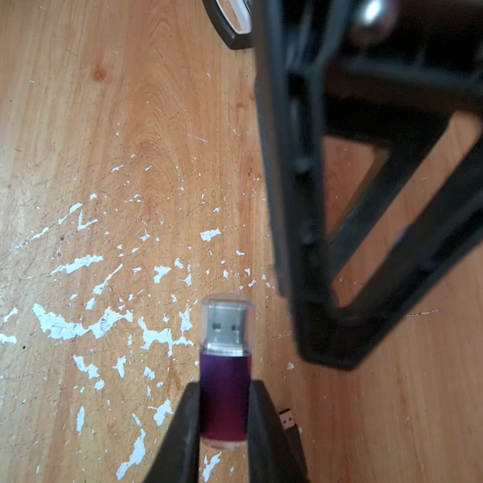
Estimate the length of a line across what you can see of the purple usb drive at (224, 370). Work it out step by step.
Actual size ≈ 1.7 cm
Opposite edges: (199, 370), (250, 372)
Size in pixels = √((250 − 199)² + (372 − 370)²) = 51 px
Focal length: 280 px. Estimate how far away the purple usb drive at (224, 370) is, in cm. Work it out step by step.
Depth = focal length × actual size / size in pixels = 280 × 1.7 / 51 = 9.3 cm
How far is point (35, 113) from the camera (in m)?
0.236
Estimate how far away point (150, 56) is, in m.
0.284
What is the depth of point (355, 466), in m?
0.258
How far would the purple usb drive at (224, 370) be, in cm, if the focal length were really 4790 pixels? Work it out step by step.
Depth = focal length × actual size / size in pixels = 4790 × 1.7 / 51 = 159.7 cm
